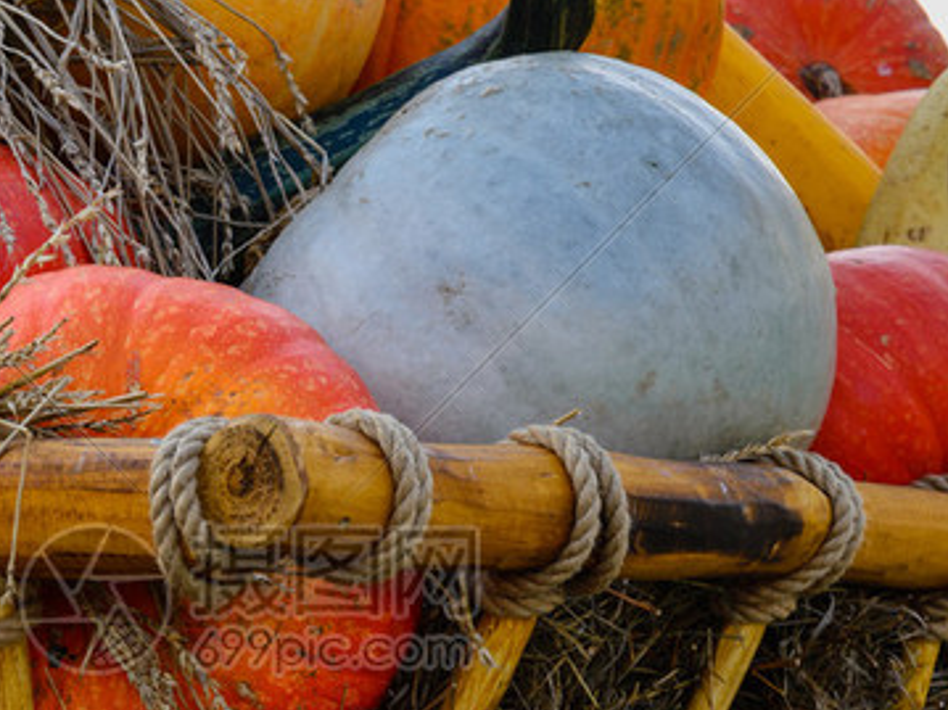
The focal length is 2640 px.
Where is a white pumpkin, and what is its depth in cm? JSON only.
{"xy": [566, 265], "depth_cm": 144.7}
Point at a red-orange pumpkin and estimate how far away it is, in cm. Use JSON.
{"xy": [231, 645], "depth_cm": 124.5}
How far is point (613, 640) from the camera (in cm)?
134.5
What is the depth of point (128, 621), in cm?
121.5
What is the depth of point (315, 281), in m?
1.49
